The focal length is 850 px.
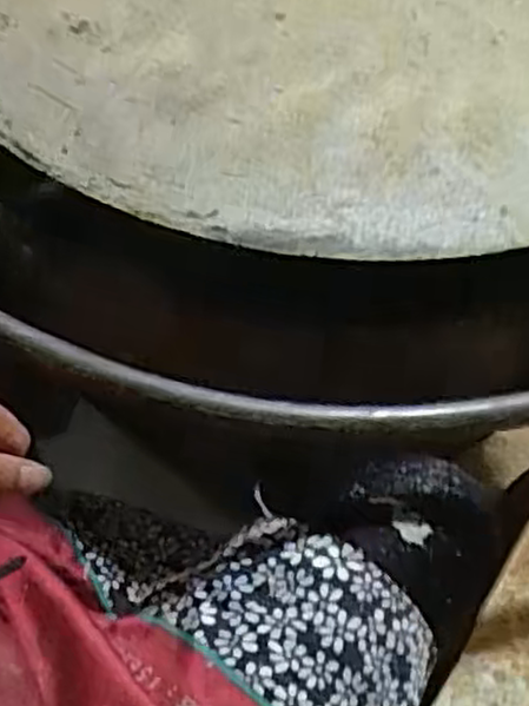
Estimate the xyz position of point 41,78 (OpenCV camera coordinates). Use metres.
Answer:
(-0.138, -0.169, 0.556)

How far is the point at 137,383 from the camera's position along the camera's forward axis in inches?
18.60

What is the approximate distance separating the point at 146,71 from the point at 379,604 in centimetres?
35.6

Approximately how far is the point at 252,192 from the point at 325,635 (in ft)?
0.84

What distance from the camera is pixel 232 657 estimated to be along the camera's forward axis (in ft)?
1.46

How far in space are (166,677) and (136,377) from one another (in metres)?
0.16

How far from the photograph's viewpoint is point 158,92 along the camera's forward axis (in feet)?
1.80

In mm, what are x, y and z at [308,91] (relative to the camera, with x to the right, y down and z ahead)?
(29, -164, 557)

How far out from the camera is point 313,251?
48.7 cm

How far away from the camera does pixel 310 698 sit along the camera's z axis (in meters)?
0.43

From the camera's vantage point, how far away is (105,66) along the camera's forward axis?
21.85 inches

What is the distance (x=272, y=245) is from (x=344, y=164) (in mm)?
80

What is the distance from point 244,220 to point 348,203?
0.06m

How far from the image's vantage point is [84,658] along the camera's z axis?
0.44 metres

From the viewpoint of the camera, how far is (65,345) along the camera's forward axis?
480mm

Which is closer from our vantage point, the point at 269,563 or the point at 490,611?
the point at 269,563

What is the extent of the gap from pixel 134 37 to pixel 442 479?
1.110 ft

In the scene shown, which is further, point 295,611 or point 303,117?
point 303,117

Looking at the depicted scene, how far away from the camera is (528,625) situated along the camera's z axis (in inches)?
21.62

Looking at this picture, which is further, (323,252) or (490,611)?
(490,611)

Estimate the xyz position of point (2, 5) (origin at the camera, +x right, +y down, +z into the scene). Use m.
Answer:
(-0.169, -0.224, 0.585)
